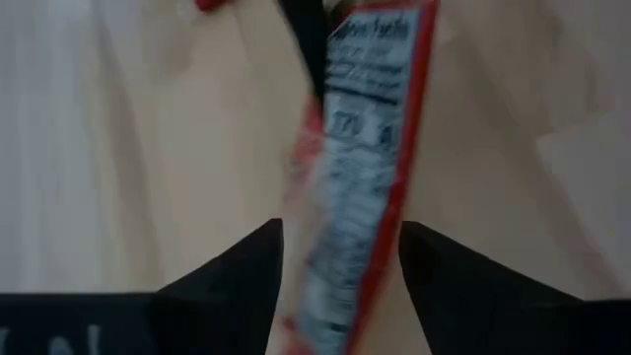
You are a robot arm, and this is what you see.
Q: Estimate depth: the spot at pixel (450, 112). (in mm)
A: 182 mm
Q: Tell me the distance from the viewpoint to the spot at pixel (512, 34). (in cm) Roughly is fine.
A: 18 cm
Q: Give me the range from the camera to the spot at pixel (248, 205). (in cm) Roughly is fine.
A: 21 cm
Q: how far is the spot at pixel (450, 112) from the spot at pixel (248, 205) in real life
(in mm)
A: 134 mm
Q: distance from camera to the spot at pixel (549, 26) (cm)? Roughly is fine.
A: 18 cm
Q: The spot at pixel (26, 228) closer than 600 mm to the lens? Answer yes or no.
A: yes
